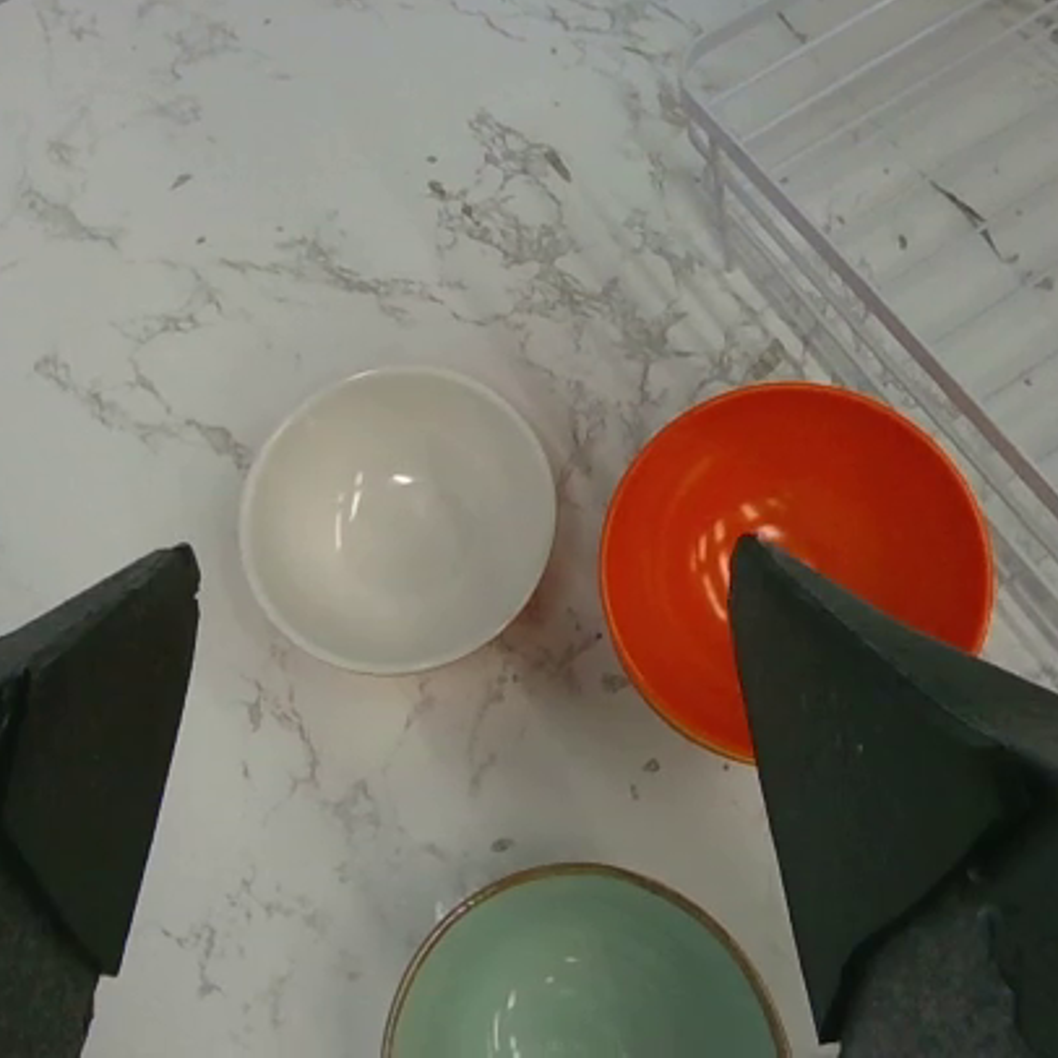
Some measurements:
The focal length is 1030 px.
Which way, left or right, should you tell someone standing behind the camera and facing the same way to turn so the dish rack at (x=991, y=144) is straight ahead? Right
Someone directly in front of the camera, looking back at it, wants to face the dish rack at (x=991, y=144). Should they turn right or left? Left
